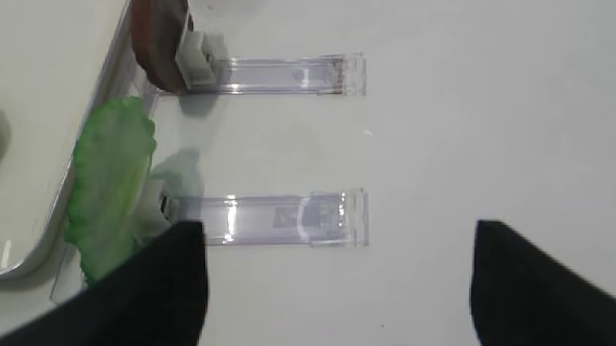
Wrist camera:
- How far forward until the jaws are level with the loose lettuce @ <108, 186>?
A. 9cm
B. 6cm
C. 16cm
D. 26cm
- C. 16cm
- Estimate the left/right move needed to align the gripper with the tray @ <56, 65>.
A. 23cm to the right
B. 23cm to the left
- B. 23cm to the left
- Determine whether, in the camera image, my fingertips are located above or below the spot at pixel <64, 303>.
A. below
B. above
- B. above
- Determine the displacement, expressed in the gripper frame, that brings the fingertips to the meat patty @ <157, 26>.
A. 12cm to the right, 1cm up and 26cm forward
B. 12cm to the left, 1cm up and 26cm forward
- B. 12cm to the left, 1cm up and 26cm forward
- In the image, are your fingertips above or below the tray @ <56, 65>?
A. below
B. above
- A. below
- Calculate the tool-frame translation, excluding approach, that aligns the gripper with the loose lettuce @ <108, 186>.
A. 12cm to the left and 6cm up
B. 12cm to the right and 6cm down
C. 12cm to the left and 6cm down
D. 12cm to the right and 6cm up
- C. 12cm to the left and 6cm down
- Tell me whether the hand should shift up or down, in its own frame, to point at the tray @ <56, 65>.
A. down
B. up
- A. down
